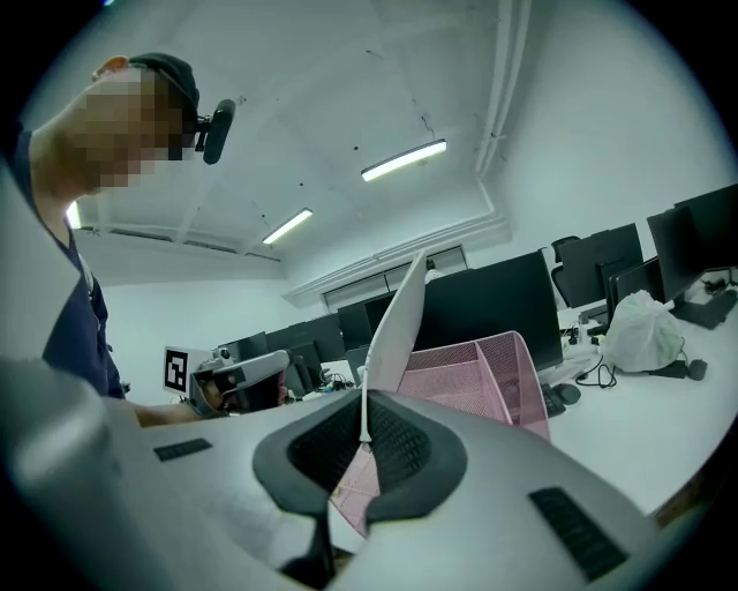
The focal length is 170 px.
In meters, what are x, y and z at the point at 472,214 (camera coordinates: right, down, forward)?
(1.853, -1.529, 2.726)

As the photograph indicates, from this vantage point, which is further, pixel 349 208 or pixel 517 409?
pixel 349 208

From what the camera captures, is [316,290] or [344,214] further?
[316,290]

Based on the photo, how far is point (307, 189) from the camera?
8.493ft

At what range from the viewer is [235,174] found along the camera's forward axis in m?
1.75

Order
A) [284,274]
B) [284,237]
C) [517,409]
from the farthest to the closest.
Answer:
1. [284,274]
2. [284,237]
3. [517,409]

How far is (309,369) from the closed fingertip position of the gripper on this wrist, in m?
1.08

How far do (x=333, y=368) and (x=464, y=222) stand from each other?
2.94 meters

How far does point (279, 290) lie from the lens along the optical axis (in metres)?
4.05

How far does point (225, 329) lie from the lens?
2.69 meters

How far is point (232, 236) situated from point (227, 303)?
55.08 inches

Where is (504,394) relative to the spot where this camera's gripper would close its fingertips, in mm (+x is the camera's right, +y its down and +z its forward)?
(330, 178, 220)

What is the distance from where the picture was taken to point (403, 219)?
313.6 cm

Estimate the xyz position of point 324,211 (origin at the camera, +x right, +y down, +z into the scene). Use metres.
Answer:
(-0.915, -1.740, 3.240)

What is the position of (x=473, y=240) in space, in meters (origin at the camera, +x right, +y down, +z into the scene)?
(1.989, -1.110, 2.987)

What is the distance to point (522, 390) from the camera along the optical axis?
0.925ft

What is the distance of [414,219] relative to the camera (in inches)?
120.89

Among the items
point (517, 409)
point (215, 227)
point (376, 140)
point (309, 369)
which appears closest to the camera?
point (517, 409)

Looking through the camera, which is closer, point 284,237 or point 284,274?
point 284,237

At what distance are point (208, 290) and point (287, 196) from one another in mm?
2291

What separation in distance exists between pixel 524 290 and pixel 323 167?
2.93m

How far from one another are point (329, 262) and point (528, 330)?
3752 millimetres

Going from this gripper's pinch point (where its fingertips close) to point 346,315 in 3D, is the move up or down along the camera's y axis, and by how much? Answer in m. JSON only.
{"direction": "down", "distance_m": 0.061}

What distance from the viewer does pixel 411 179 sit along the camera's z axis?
2860mm

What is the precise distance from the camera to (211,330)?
97.25 inches

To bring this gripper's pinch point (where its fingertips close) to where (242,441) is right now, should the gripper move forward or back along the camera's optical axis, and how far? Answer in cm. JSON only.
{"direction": "back", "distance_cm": 5.7}

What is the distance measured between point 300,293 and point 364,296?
160.5 cm
